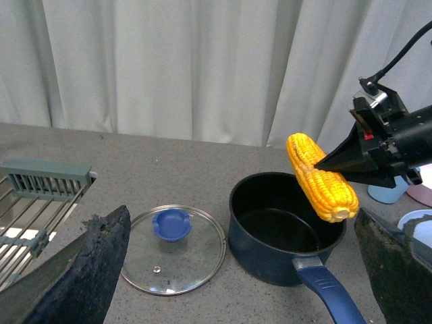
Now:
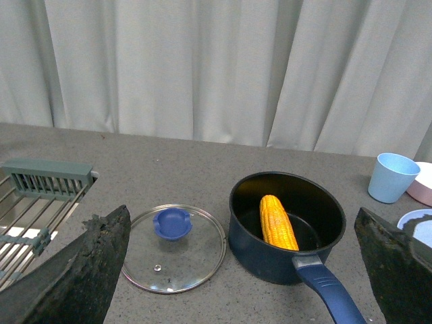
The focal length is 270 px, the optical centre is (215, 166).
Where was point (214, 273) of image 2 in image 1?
[214, 275]
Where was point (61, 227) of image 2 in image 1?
[60, 228]
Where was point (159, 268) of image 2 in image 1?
[158, 270]
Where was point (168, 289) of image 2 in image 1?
[167, 291]
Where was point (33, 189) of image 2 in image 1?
[31, 189]
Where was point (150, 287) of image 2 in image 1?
[150, 288]
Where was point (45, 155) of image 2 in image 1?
[43, 155]
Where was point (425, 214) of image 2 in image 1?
[425, 215]
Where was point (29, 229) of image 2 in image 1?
[27, 230]
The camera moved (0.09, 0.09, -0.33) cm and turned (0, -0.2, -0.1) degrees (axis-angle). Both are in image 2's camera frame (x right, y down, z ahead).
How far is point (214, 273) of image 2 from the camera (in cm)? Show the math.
In image 1: (214, 275)
Lens distortion: small
Corrected for the turn = (214, 275) rotated by (0, 0.2, 0.1) degrees = (215, 275)
Disparity in y = 275 - 273 = 2 px, too small to triangulate
Depth by eye ≈ 39.3 cm
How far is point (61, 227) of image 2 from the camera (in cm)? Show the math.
In image 1: (60, 228)
Lens distortion: small
Corrected for the turn = (60, 228) rotated by (0, 0.2, 0.1) degrees = (61, 228)
Disparity in y = 228 - 227 = 1 px, too small to triangulate
Depth by eye ≈ 45.1 cm
